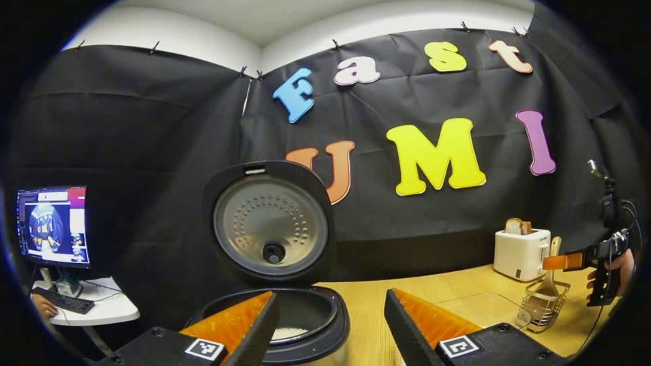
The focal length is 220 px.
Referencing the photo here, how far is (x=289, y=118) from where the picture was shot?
1071 mm

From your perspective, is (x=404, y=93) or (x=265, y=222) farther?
(x=404, y=93)

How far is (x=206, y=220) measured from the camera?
1.063ft

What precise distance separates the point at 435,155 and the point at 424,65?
47.4 centimetres

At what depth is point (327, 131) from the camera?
943 millimetres

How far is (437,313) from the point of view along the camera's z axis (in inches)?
3.41

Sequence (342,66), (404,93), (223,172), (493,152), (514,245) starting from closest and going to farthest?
(223,172) → (514,245) → (493,152) → (404,93) → (342,66)

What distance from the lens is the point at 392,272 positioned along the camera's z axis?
0.700 m

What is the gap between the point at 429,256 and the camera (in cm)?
66.2

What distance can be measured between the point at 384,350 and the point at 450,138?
74.9 cm

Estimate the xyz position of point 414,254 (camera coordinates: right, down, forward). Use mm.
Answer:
(317, 283, 680)

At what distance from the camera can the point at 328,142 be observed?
93.0cm

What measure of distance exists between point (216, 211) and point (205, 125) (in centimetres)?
86.3

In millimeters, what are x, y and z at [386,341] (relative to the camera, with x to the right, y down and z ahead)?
(122, 359, 312)

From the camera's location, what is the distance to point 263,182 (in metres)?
0.315

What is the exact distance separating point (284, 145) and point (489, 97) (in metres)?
0.961

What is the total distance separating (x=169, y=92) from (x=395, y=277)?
1.358m

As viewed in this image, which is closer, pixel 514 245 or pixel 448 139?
pixel 514 245

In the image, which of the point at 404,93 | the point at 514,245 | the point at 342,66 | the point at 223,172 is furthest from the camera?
the point at 342,66

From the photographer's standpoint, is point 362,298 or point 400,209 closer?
point 362,298

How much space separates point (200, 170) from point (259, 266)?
30.73 inches

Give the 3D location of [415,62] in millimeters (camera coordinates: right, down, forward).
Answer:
(381, -618, 754)

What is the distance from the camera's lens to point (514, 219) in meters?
0.472
